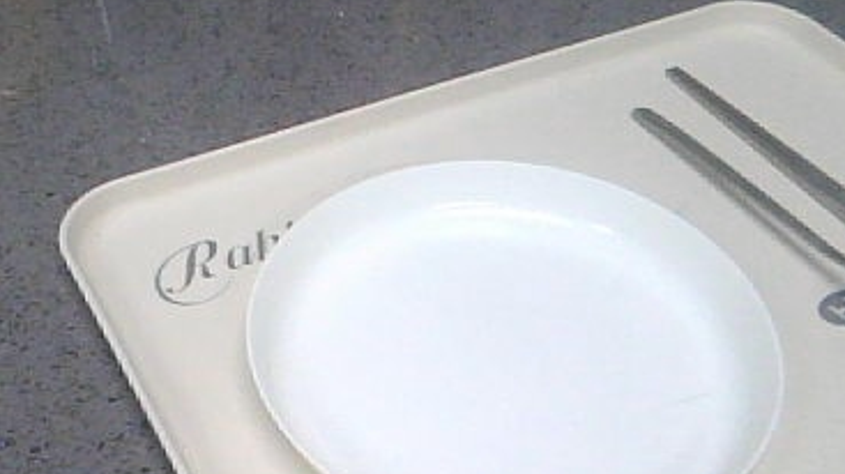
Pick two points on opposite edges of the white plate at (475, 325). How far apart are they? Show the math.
Physical span ≈ 18.3 cm
Edge pixels: (249, 349), (778, 360)
Span in the image = √((778 − 249)² + (360 − 349)²) = 529 px
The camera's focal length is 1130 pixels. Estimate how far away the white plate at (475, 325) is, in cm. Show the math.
Depth = focal length × physical span / span in the image = 1130 × 18.3 / 529 = 39.1 cm
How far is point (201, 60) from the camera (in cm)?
53.8
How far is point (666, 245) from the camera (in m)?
0.436
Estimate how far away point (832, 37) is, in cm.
54.7
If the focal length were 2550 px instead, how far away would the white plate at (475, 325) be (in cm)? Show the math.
Depth = focal length × physical span / span in the image = 2550 × 18.3 / 529 = 88.2 cm
